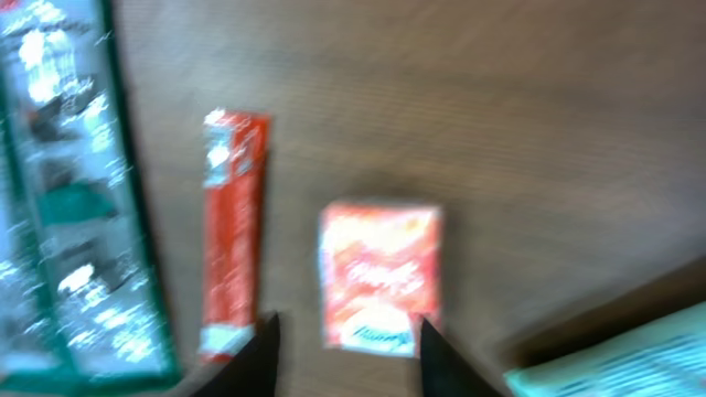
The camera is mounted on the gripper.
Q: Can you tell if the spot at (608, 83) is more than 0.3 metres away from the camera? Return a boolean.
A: false
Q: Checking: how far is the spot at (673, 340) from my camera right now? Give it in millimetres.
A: It's about 153 millimetres away.
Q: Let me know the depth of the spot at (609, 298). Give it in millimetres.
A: It's about 174 millimetres away.
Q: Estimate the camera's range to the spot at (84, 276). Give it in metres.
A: The camera is 0.221 metres from the spot at (84, 276).
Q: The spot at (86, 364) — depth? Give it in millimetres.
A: 237 millimetres.
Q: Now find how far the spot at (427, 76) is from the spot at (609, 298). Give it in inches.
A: About 5.5 inches.
